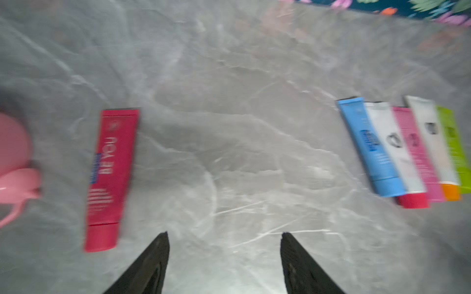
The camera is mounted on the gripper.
The planar move that aligns the end effector with the pink toothpaste tube at (115, 145) is 13.1 cm to the left and 0.4 cm up.
Straight-line range from the fingertips to the blue toothpaste tube at (386, 182): 25.5 cm.
The forward offset of the pink toothpaste tube at (115, 145) from the gripper's fingertips along the gripper's axis is 10.9 cm.
